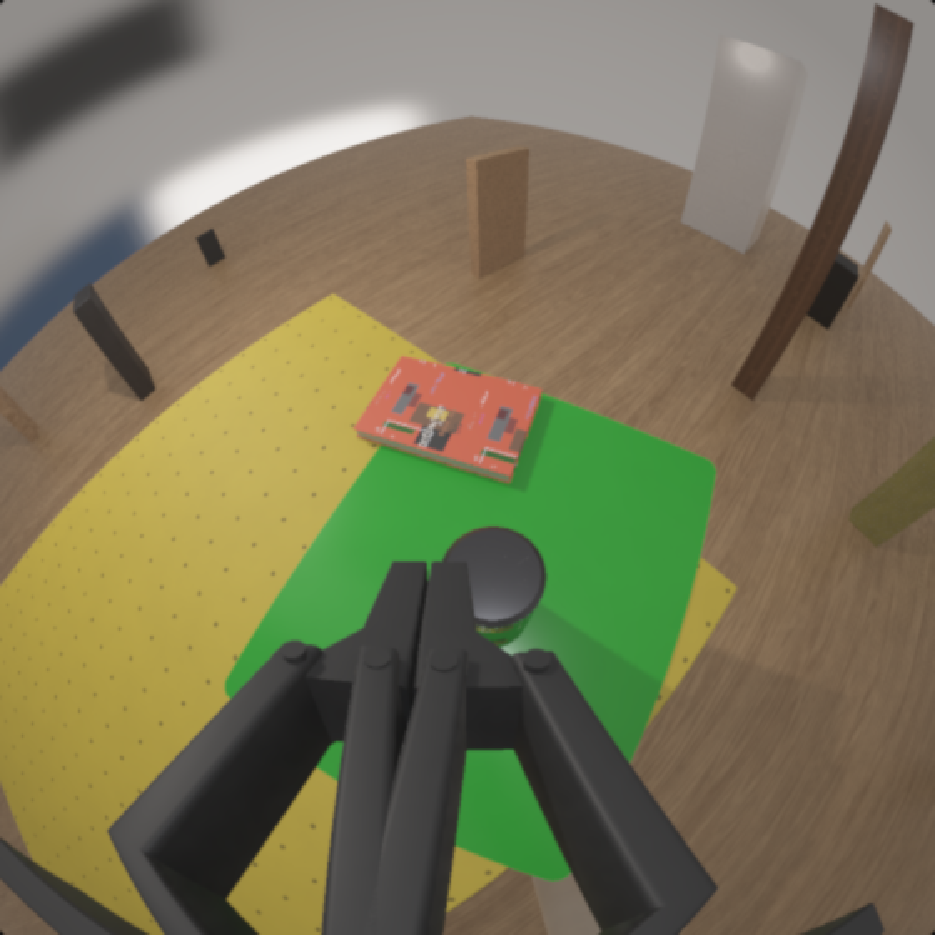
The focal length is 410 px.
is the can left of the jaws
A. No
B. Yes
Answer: A
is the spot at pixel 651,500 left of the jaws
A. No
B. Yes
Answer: A
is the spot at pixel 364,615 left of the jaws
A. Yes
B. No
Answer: A
